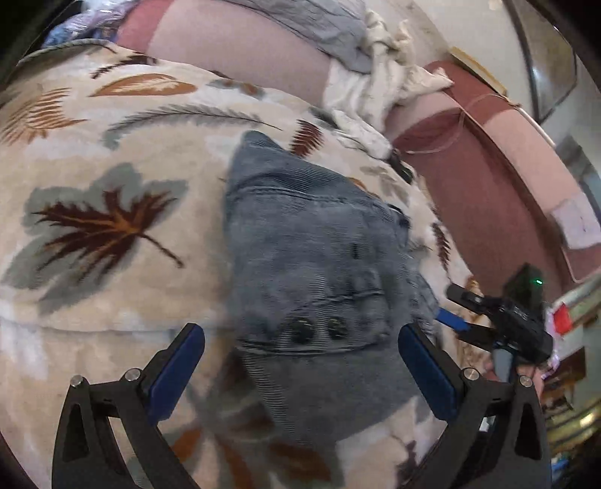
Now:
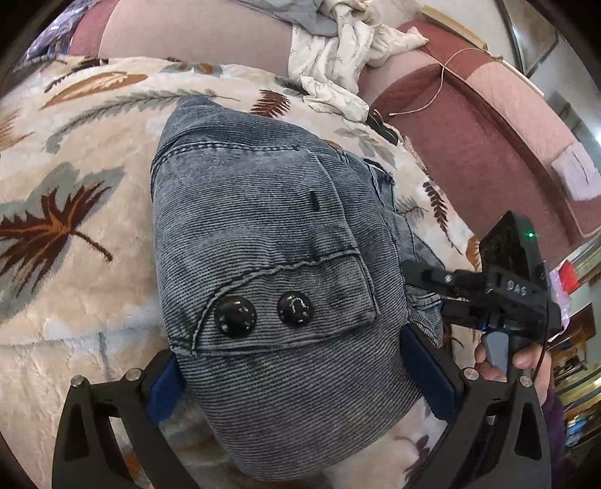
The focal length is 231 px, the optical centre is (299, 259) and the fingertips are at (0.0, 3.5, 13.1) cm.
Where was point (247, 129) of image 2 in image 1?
[305, 177]
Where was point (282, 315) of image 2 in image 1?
[330, 331]
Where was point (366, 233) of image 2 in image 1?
[388, 276]
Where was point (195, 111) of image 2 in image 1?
[264, 153]
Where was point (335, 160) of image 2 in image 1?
[371, 213]
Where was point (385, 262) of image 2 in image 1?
[400, 298]
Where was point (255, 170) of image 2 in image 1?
[315, 221]
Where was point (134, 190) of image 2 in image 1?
[200, 205]
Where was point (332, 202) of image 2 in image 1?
[367, 253]
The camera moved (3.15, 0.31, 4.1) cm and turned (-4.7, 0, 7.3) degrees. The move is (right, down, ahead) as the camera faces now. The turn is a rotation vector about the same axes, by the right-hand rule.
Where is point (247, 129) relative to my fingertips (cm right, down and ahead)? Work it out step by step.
Match in image 1: (305, 177)
Lens distortion: too large to triangulate
Depth ~ 12.2 cm
Right of the camera ~ -3.2 cm
Down from the camera ~ -7.9 cm
From the fingertips = (right, down, depth) - fingertips = (-3.2, -7.9, 12.2) - (0.0, 3.5, 13.1) = (-3.2, -11.4, -0.9) cm
Between the fingers? no
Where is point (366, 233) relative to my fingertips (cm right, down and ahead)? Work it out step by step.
Match in image 1: (388, 276)
Lens distortion: too large to triangulate
Depth ~ 11.8 cm
Right of the camera = (x - centre x) * depth / focal length = (366 - 299) * 11.8 / 231 = 3.4 cm
Down from the camera = (y - centre y) * depth / focal length = (233 - 259) * 11.8 / 231 = -1.3 cm
From the fingertips = (right, down, depth) - fingertips = (3.4, -1.3, 11.8) - (0.0, 3.5, 13.1) = (3.4, -4.8, -1.3) cm
Between the fingers? no
